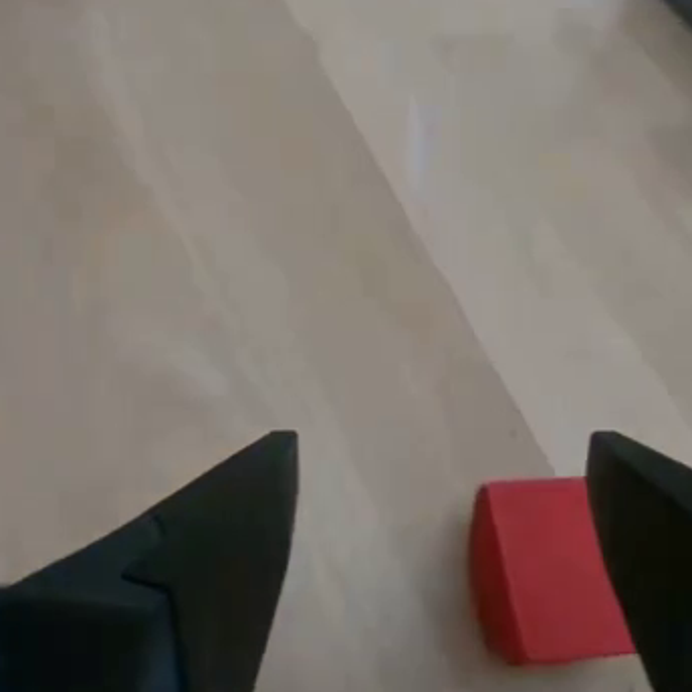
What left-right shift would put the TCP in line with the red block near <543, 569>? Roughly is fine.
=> I'd say 25mm to the right.
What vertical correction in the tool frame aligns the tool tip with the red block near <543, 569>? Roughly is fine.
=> Looks like 40mm down.
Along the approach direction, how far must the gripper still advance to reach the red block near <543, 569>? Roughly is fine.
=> The red block near <543, 569>: 19mm.
